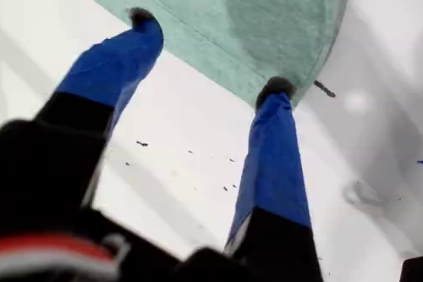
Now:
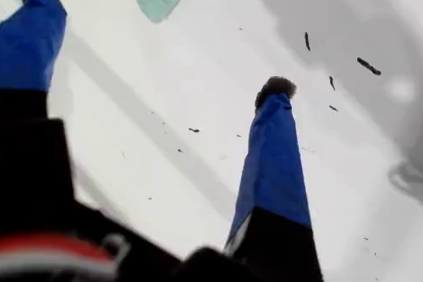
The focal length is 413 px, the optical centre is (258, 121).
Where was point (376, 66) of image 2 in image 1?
[332, 85]
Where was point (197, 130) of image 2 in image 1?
[145, 144]
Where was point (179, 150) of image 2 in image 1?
[127, 163]
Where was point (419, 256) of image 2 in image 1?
[375, 276]
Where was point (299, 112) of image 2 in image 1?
hidden
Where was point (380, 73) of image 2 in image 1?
[334, 95]
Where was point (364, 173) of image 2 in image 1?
[320, 193]
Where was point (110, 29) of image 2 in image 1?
[46, 32]
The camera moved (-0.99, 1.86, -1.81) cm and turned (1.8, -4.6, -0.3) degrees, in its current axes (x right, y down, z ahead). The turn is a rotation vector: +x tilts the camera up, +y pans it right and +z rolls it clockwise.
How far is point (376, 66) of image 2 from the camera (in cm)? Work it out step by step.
Same point in image 1: (332, 85)
Lens distortion: small
Corrected for the turn = (332, 85) rotated by (-1.8, 4.6, 0.3) degrees = (367, 98)
Disparity in y = 98 − 66 = 32 px
Pixels from centre = 98 − 121 = -23 px
Depth = (focal length × move down − pixels from centre × move ahead) / disparity = (413 × 1.86 − (-23) × (-1.81)) / 32 = (768.18 − 41.63) / 32 = 726.55 / 32 = 22.7 cm
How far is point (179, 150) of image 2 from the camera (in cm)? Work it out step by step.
Same point in image 1: (127, 163)
Lens distortion: small
Corrected for the turn = (127, 163) rotated by (-1.8, 4.6, 0.3) degrees = (162, 175)
Disparity in y = 175 − 150 = 25 px
Pixels from centre = 175 − 121 = 54 px
Depth = (focal length × move down − pixels from centre × move ahead) / disparity = (413 × 1.86 − 54 × (-1.81)) / 25 = (768.18 − (-97.74)) / 25 = 865.92 / 25 = 34.6 cm
